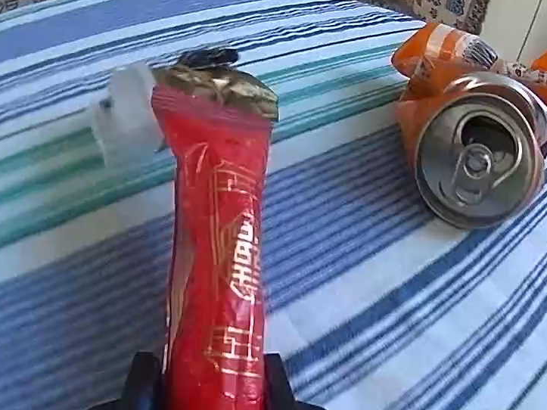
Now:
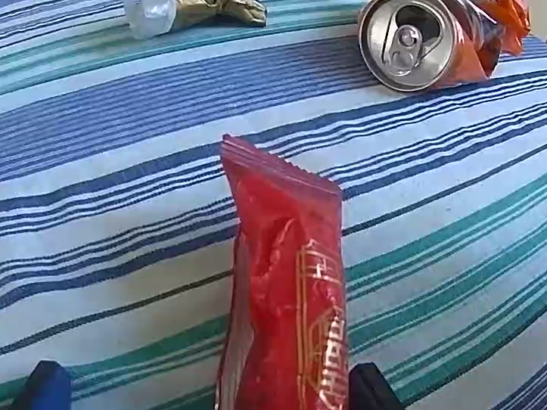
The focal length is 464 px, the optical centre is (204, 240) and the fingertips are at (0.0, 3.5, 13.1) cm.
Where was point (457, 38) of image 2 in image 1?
[535, 159]
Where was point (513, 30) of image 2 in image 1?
out of view
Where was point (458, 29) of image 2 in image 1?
[535, 147]
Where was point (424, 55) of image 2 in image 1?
[494, 181]
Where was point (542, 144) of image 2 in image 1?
out of view
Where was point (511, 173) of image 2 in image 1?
out of view
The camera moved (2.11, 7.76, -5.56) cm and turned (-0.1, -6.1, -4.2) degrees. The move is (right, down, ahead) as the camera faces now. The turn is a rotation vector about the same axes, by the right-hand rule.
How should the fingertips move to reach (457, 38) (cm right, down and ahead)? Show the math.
In image 1: (535, 159)
Lens distortion: too large to triangulate
Estimated depth ≈ 18.7 cm
Right of the camera ≈ 12.4 cm
Down from the camera ≈ -9.9 cm
Offset = (right, down, depth) - fingertips = (12.4, -9.9, 18.7) - (0.0, 3.5, 13.1) = (12.4, -13.4, 5.6) cm
Would closing now pinch that exact spot? no
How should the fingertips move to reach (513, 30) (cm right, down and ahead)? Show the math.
In image 1: out of view, so can't triangulate
Estimated depth ≈ 20.4 cm
Right of the camera ≈ 17.9 cm
Down from the camera ≈ -12.2 cm
Offset = (right, down, depth) - fingertips = (17.9, -12.2, 20.4) - (0.0, 3.5, 13.1) = (17.9, -15.7, 7.3) cm
Would closing now pinch that exact spot? no
